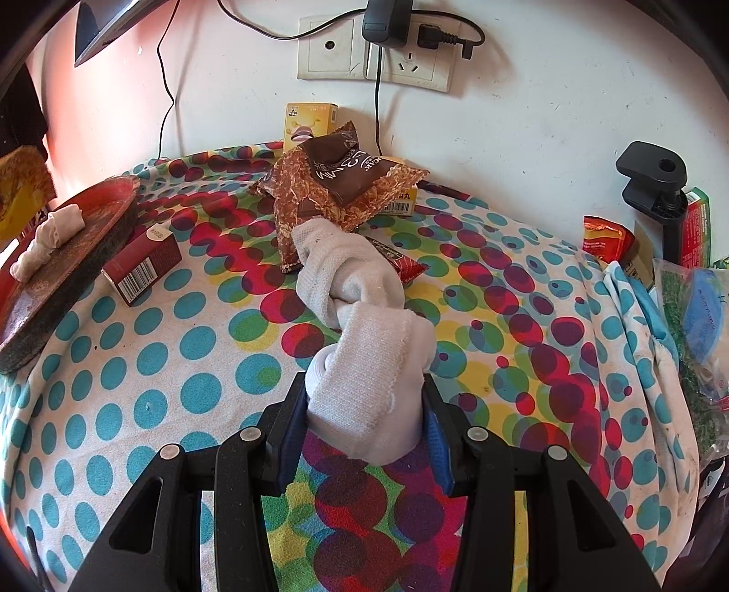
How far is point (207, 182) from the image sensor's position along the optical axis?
285 mm

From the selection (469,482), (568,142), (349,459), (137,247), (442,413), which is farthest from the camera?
(568,142)

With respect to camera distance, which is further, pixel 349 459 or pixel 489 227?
pixel 489 227

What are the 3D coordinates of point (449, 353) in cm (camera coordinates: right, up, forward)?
(4.8, -2.4, 15.2)

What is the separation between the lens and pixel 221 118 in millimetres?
294

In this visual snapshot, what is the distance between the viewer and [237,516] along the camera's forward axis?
4.5 cm

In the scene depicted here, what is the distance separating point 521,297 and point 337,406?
0.543 ft

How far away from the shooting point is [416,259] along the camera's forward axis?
0.204 m

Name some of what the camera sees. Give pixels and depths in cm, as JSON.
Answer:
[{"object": "knotted sock", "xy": [359, 359], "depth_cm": 9.2}, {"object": "tablecloth", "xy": [151, 364], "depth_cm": 12.9}]

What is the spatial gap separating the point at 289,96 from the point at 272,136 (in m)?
0.061

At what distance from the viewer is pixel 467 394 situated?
13.5 cm

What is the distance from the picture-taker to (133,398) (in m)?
0.113

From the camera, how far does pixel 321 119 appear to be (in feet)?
0.778

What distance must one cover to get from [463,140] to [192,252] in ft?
0.911

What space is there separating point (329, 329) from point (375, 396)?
75mm

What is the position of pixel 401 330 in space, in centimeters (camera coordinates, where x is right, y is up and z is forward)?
(1.3, -0.7, 9.5)

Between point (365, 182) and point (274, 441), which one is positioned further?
point (365, 182)

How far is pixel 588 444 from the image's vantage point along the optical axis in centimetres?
10.6
